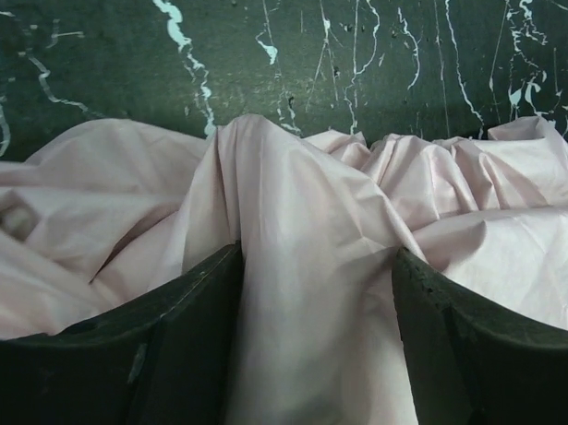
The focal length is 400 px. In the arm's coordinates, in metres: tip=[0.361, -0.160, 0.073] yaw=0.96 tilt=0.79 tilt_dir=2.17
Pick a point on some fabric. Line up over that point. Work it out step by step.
Fabric: pixel (528, 212)
Where the gripper would land: (315, 254)
Error right in the image ≈ 0.077 m
Error up in the image ≈ 0.015 m
Image right, in the arm's axes = (cos(yaw), sin(yaw)) = (cos(0.96), sin(0.96)) = (0.574, 0.819)
Image up, in the arm's axes = (-sin(yaw), cos(yaw)) = (-0.819, 0.574)
Move = error right * image right + error up * image up = 0.077 * (0.574, 0.819) + 0.015 * (-0.819, 0.574) = (0.032, 0.072) m
Target = tip + move = (0.361, -0.160) + (0.032, 0.072) = (0.393, -0.088) m
Distance to move = sqrt(0.032^2 + 0.072^2) = 0.079 m
Lined up before the move (within 0.02 m)? 0.079 >= 0.02, so no
